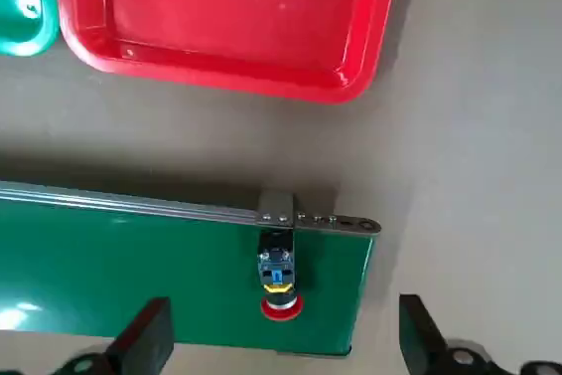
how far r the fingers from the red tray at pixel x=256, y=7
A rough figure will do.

26 centimetres

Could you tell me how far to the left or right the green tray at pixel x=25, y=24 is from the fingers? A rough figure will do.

left by 24 centimetres

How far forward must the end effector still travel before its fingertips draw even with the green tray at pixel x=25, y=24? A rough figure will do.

19 centimetres

